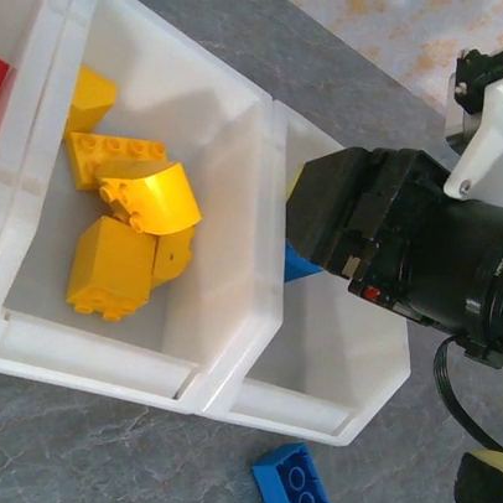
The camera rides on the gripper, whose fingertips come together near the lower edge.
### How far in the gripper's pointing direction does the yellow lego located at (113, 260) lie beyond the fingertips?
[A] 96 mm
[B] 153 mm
B

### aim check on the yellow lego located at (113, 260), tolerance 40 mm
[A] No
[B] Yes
A

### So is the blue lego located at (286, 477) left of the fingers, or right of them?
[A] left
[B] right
B

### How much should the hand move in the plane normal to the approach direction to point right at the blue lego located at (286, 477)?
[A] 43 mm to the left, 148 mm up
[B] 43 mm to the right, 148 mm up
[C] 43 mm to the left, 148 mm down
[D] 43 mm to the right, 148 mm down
D

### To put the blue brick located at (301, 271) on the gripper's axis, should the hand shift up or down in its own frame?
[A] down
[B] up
A

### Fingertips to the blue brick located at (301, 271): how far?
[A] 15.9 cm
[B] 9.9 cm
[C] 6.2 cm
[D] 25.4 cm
D

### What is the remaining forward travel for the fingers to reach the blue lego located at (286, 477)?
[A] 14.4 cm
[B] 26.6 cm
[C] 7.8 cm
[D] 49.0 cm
A

